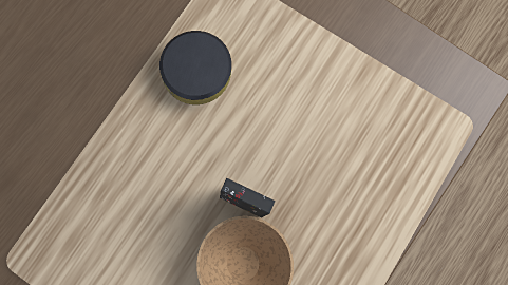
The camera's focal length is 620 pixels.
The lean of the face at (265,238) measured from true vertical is 32°.
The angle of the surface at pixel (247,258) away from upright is 90°.
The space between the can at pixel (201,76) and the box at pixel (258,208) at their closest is 10.1 cm.
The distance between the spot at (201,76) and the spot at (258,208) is 18.0 cm.
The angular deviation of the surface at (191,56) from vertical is 90°.
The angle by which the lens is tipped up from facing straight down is 10°.
